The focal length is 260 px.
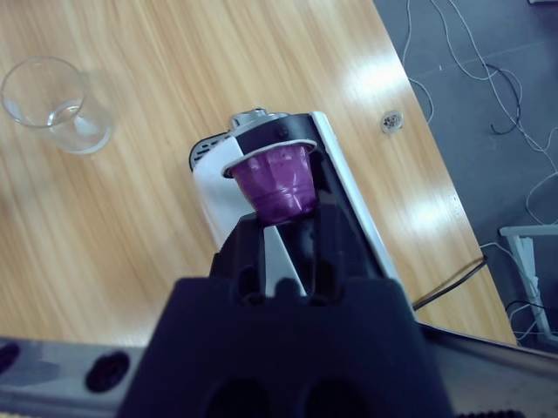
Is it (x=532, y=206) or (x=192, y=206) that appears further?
(x=532, y=206)

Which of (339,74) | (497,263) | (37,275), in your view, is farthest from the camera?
(497,263)

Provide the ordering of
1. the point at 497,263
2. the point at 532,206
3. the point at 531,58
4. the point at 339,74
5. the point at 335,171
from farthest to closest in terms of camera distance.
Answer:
the point at 531,58 > the point at 532,206 > the point at 497,263 > the point at 339,74 > the point at 335,171

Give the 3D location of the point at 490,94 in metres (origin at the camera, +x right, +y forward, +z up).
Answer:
(1.296, 1.613, 0.802)

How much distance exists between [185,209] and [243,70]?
218 mm

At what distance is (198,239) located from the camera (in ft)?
1.09

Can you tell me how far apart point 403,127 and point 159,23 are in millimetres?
400

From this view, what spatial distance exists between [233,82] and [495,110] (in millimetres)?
1941

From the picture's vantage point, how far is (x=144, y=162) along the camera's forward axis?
324mm

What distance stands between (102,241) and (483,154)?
191.5 centimetres

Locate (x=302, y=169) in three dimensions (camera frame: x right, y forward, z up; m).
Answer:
(0.007, 0.108, 0.022)

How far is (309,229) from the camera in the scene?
0.454 ft

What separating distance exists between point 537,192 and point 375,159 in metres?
1.94

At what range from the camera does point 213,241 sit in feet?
1.11

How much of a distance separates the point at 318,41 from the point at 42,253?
477 millimetres

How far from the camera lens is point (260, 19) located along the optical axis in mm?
388

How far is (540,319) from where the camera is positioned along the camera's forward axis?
58.17 inches

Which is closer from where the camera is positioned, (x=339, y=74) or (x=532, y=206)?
(x=339, y=74)

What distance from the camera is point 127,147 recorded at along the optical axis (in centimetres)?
32.0

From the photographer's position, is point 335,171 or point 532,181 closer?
point 335,171

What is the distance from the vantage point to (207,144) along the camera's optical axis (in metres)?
0.32

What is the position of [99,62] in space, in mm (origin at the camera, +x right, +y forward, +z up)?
(-234, 320, 200)

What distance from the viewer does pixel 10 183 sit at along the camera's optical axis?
0.923 ft
